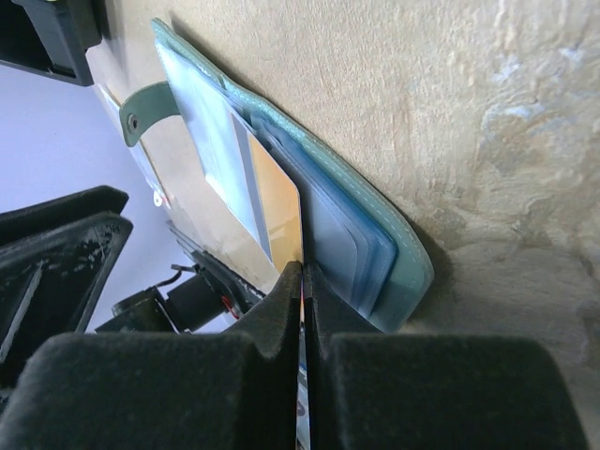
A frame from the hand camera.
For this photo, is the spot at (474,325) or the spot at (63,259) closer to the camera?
the spot at (474,325)
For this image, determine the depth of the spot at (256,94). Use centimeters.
12.8 centimetres
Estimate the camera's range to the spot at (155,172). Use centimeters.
49.2 centimetres
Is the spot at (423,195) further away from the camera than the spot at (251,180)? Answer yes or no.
no
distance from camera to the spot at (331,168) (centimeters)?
11.1 centimetres
